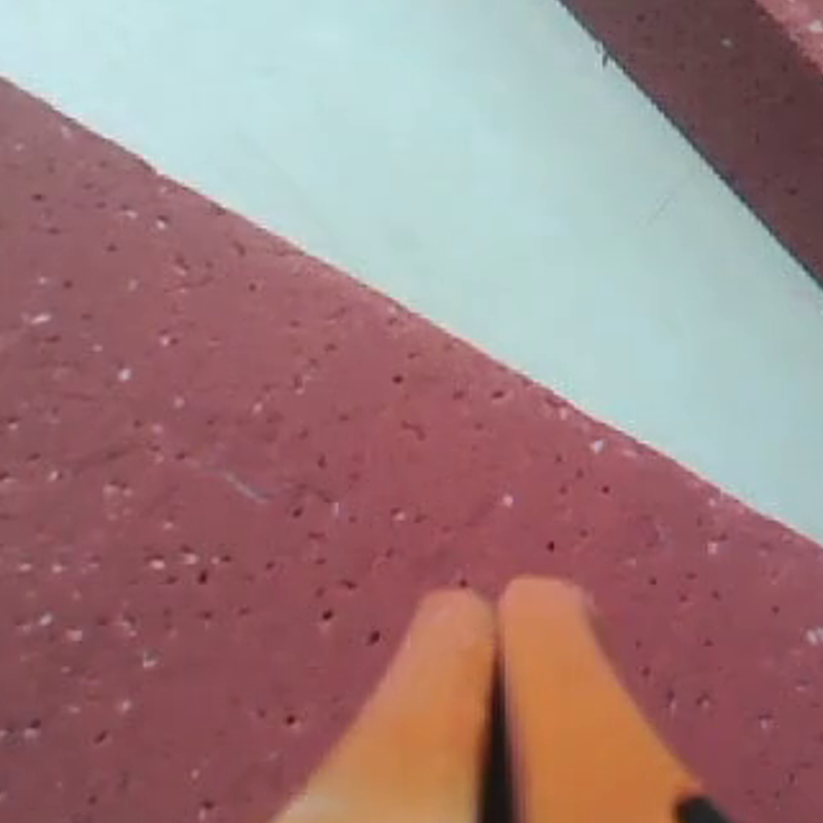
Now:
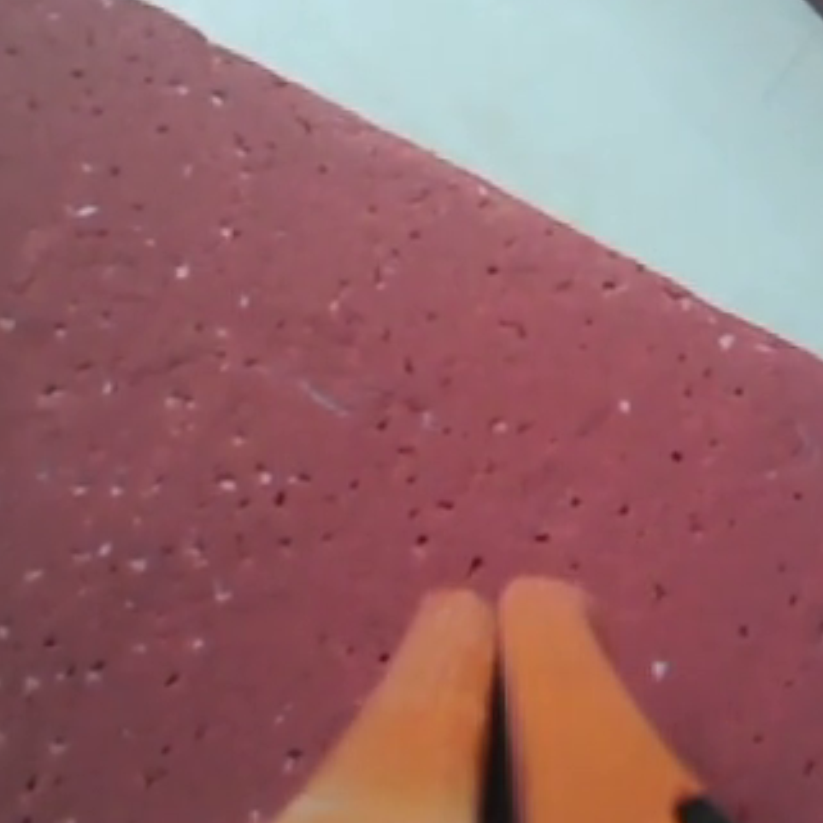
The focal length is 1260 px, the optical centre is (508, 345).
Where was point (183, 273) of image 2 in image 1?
[125, 375]
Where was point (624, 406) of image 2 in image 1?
[507, 500]
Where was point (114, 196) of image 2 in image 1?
[66, 306]
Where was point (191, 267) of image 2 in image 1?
[132, 371]
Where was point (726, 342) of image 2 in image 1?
[597, 446]
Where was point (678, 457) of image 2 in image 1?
[552, 546]
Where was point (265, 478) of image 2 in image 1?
[191, 558]
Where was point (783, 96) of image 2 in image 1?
[664, 222]
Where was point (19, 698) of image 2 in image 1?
out of view
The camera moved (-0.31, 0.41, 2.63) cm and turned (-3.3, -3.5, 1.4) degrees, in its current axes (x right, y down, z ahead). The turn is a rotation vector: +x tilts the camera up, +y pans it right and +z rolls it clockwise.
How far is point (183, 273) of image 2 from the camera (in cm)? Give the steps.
Match in image 1: (125, 375)
Lens distortion: small
Without the rotation = (125, 375) rotated by (3.3, 3.5, -1.4) degrees = (208, 311)
Disparity in y = 311 - 273 = 38 px
Pixels from centre = 311 - 345 = -34 px
Depth = (focal length * move down - pixels from centre * move ahead) / disparity = (1260 * 0.41 - (-34) * 2.63) / 38 = (516.6 - (-89.42)) / 38 = 606.02 / 38 = 15.9 cm
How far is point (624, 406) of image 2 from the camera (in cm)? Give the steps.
Match in image 1: (507, 500)
Lens distortion: small
Without the rotation = (507, 500) rotated by (3.3, 3.5, -1.4) degrees = (587, 426)
Disparity in x = 587 - 624 = -37 px
Pixels from centre = 587 - 508 = 79 px
Depth = (focal length * move right - pixels from centre * move ahead) / disparity = (1260 * (-0.31) - 79 * 2.63) / (-37) = (-390.6 - 207.77) / (-37) = -598.37 / (-37) = 16.2 cm
